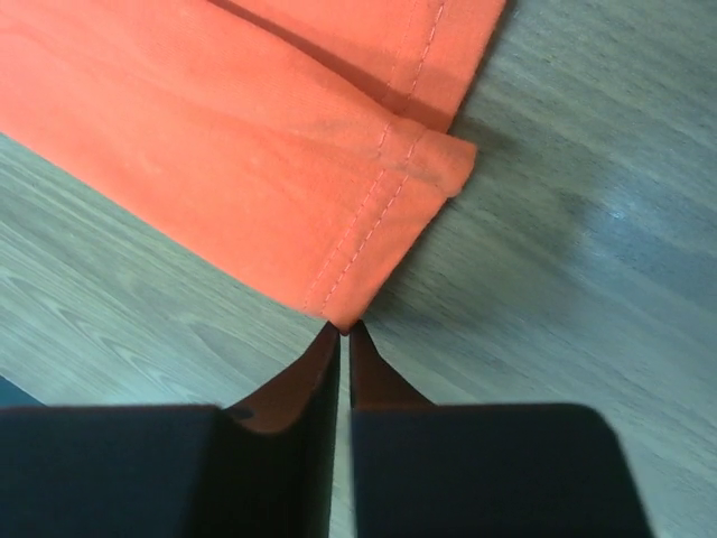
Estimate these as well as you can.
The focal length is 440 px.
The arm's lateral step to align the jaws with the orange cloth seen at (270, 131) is 0.8in to the left.
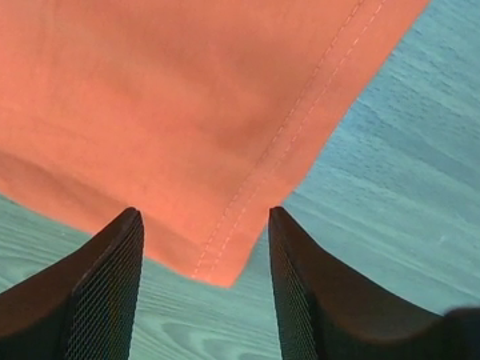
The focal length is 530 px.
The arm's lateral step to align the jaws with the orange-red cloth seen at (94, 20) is 1.4in to the left.
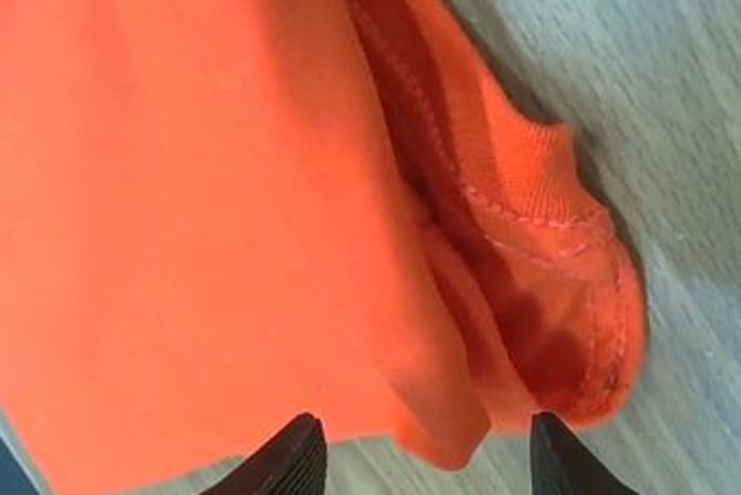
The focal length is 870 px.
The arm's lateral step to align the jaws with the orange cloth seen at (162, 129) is 2.4in to the left.
